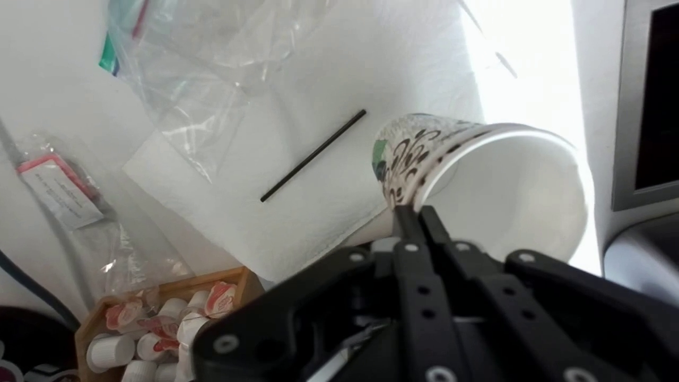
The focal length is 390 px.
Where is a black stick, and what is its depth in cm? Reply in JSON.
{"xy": [357, 117], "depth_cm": 30.6}
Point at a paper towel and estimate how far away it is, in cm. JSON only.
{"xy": [394, 59], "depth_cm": 28.4}
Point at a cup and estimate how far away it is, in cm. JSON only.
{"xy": [515, 214], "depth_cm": 21.3}
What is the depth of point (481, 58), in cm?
28.3
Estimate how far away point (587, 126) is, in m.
0.311
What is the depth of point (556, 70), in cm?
28.8
